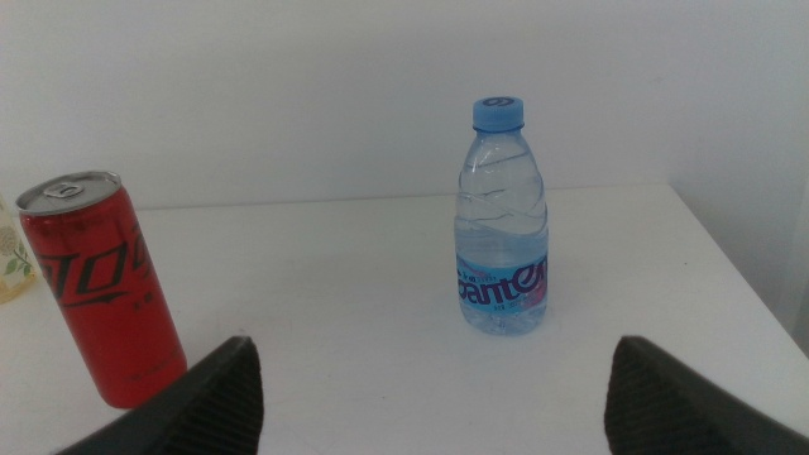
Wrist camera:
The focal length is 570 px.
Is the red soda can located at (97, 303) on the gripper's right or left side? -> My answer: left.
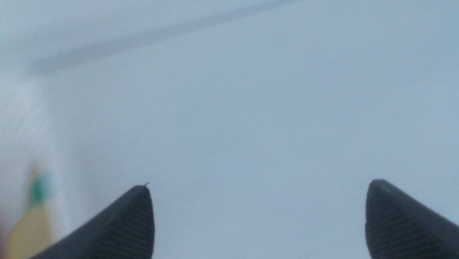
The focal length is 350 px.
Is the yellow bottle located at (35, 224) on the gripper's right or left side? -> My answer: left.
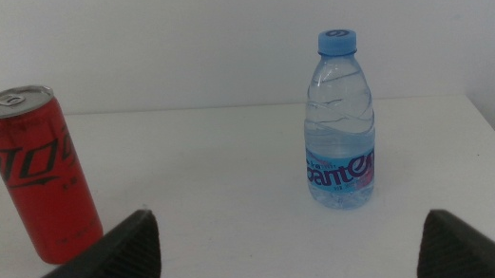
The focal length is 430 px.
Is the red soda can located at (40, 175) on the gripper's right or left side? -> My answer: left.
